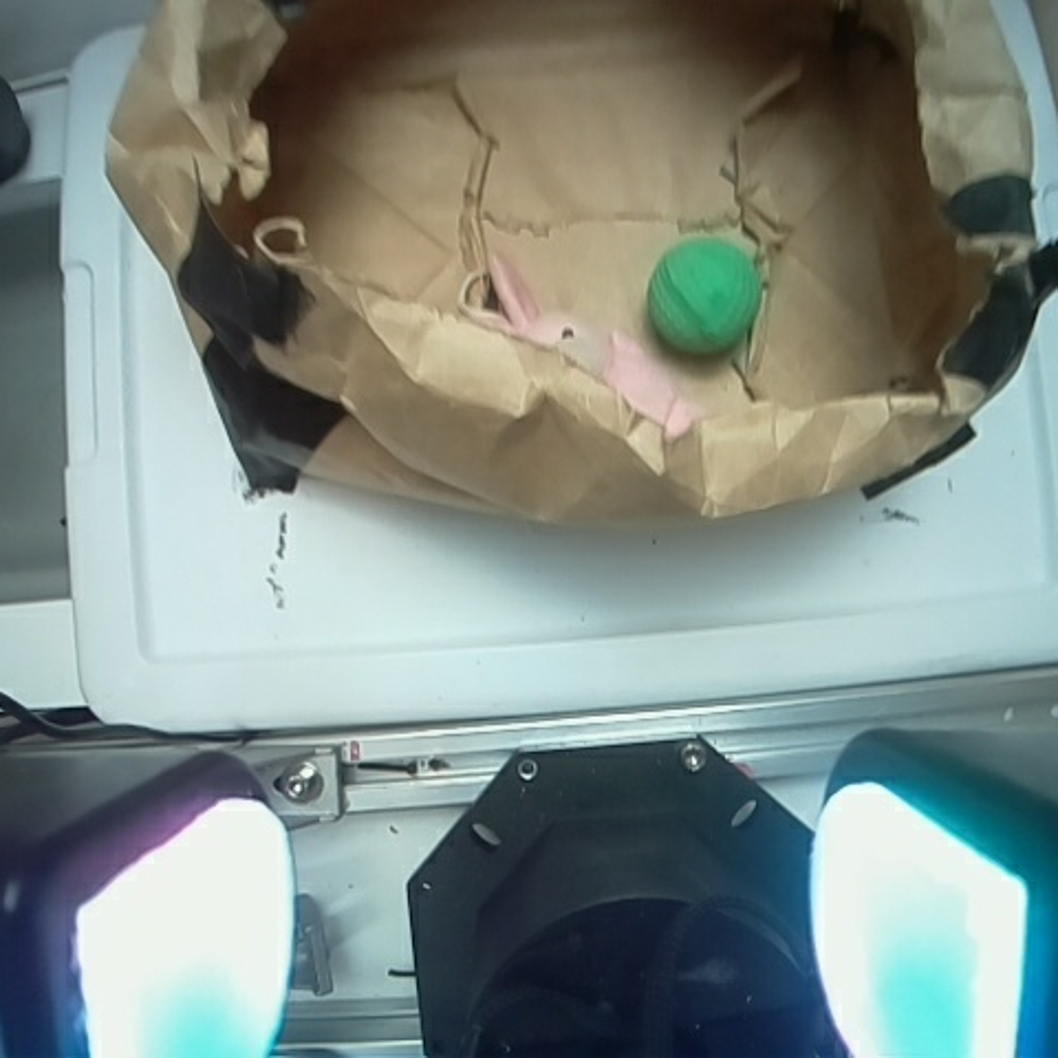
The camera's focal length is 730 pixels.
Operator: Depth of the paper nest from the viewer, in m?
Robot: 0.188 m.
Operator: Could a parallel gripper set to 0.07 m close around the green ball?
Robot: Yes.
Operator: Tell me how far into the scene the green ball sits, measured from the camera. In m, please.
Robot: 0.256 m.
